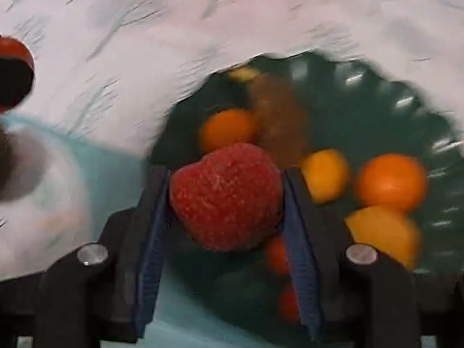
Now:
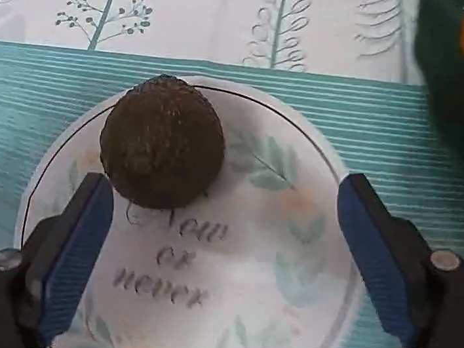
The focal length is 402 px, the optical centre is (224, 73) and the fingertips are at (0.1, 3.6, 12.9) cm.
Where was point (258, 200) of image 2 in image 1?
[29, 213]
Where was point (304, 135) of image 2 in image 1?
[74, 181]
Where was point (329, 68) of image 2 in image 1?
[108, 140]
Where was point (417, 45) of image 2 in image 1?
[159, 133]
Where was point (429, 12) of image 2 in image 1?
[180, 111]
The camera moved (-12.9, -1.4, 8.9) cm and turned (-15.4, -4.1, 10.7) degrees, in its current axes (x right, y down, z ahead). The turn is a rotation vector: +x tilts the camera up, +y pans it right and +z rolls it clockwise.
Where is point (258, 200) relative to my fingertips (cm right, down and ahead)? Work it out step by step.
Match in image 1: (29, 213)
Lens distortion: too large to triangulate
Estimated depth ≈ 20.1 cm
Right of the camera ≈ 1.7 cm
Down from the camera ≈ 6.6 cm
Offset = (right, down, depth) − fingertips = (1.7, 6.6, 20.1) − (0.1, 3.6, 12.9) = (1.6, 3.0, 7.2) cm
Between the fingers? no
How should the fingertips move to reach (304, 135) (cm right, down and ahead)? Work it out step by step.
Match in image 1: (74, 181)
Lens distortion: too large to triangulate
Estimated depth ≈ 21.5 cm
Right of the camera = (x − centre x) × depth / focal length = (304 − 224) × 21.5 / 402 = 4.3 cm
Down from the camera = (y − centre y) × depth / focal length = (135 − 73) × 21.5 / 402 = 3.3 cm
Offset = (right, down, depth) − fingertips = (4.3, 3.3, 21.5) − (0.1, 3.6, 12.9) = (4.2, -0.3, 8.6) cm
Between the fingers? no
